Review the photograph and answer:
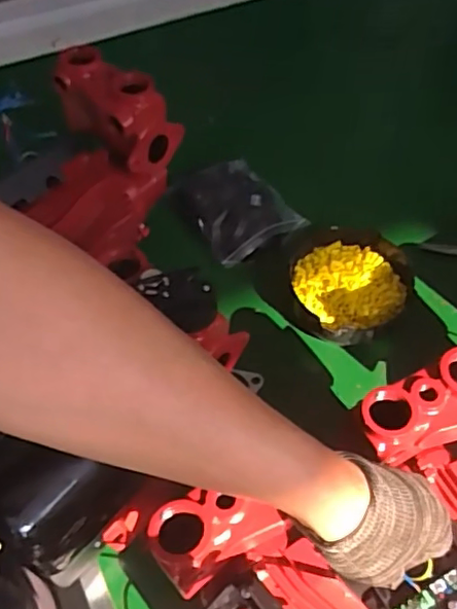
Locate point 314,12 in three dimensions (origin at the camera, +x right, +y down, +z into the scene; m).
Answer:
(0.141, -0.453, 1.018)

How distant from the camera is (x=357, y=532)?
333mm

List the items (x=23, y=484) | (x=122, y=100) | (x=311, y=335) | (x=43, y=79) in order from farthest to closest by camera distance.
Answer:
(x=43, y=79) → (x=311, y=335) → (x=122, y=100) → (x=23, y=484)

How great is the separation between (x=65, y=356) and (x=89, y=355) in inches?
0.40

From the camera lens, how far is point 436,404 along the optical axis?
42.2 cm

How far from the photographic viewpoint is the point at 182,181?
0.791m

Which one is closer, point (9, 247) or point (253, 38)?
point (9, 247)

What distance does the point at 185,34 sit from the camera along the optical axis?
1.068 m

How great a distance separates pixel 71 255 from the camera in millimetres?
283

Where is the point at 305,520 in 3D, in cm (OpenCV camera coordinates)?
(4.4, 12.5, 32.7)

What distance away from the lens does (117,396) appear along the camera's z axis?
0.930 feet

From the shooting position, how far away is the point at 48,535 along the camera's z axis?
0.385 meters

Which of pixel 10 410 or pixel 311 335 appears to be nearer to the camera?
pixel 10 410

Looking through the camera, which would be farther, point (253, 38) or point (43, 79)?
point (253, 38)

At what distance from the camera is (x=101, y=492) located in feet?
1.299

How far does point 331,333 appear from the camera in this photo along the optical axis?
2.140 ft

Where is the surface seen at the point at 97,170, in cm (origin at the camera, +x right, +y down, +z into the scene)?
(-14.1, -14.1, 70.2)

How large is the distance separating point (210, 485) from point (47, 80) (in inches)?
30.80

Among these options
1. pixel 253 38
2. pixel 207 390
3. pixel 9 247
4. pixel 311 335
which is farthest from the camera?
pixel 253 38

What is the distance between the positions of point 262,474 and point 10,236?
0.168 meters

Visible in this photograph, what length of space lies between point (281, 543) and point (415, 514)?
0.131 metres

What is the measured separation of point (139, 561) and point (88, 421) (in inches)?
13.11

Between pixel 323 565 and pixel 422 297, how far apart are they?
1.218ft
